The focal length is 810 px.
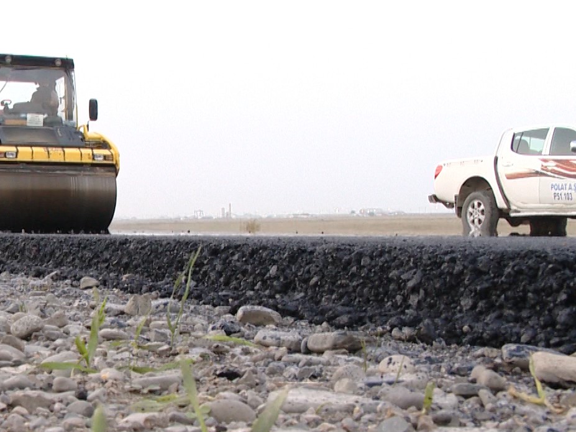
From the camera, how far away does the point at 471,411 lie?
2.37 metres

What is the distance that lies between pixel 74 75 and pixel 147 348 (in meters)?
11.1

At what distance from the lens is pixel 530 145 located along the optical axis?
13.2 meters

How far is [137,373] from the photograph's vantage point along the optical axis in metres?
2.64

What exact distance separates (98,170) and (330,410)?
10.4 meters

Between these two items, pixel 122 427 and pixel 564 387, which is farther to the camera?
pixel 564 387

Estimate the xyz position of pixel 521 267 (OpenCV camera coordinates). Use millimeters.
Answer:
(928, 212, 3444)

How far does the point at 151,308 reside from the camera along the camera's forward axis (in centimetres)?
421

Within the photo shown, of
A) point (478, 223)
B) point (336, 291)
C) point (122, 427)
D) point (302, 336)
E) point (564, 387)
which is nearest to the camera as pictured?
point (122, 427)

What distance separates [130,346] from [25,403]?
1000 mm

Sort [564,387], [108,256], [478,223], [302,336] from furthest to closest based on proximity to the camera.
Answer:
[478,223] > [108,256] > [302,336] > [564,387]

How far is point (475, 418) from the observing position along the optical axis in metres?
2.31

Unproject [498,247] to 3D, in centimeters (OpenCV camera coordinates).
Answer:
(92, 14, 376)

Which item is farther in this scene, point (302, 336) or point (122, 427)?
point (302, 336)

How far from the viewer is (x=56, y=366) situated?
2.41 meters

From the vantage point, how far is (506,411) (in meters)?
2.37

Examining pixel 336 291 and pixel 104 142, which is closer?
pixel 336 291

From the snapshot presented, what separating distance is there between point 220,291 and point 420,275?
4.66ft

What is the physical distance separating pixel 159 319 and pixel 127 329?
29 centimetres

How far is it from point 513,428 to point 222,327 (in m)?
1.78

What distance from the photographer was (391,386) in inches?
101

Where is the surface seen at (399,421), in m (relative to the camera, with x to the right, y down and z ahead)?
(0.28, 0.52, 2.08)

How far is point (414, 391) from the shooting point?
7.93 feet
